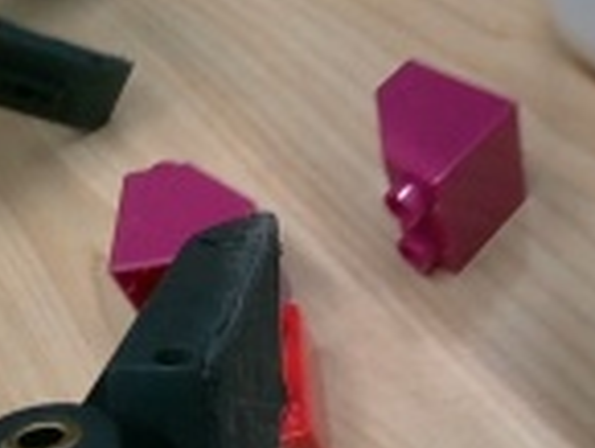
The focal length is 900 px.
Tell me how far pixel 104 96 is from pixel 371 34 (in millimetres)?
80

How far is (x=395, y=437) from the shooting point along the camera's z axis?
0.181 meters

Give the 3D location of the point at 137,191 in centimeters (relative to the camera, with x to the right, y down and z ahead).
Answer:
(-3.5, -0.7, 20.4)

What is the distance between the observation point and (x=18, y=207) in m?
0.261

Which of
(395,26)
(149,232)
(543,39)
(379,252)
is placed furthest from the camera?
(395,26)

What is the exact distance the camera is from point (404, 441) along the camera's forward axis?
18.0cm

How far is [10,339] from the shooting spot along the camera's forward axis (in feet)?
0.750

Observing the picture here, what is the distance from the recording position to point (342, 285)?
21.1 cm

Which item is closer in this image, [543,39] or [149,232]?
[149,232]

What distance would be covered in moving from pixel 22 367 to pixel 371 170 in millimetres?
99

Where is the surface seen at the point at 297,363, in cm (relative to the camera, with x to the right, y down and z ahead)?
(0.0, 2.8, 17.7)

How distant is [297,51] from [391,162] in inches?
3.81

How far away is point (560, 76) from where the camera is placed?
23.9cm

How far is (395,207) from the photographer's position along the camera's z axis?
0.190 m

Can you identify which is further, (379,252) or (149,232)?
(379,252)

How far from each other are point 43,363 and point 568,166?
13.7 centimetres

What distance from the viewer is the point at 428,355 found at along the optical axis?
19.2 cm
